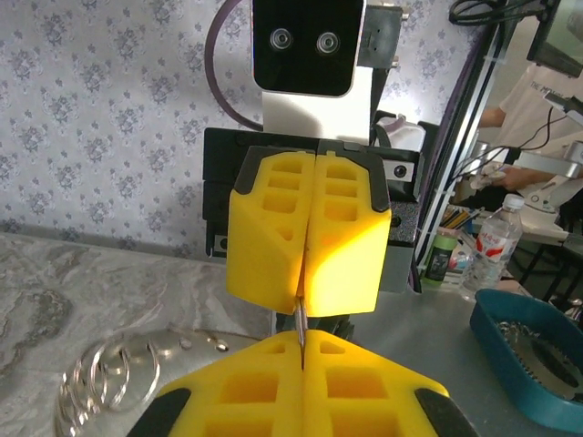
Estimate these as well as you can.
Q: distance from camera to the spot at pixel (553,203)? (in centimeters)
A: 109.8
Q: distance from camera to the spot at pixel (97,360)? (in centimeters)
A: 43.8
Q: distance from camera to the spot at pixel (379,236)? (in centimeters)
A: 10.5
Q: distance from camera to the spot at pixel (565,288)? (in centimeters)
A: 167.9
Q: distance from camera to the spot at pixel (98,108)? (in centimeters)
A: 63.8
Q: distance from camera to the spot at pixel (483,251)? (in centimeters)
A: 69.1
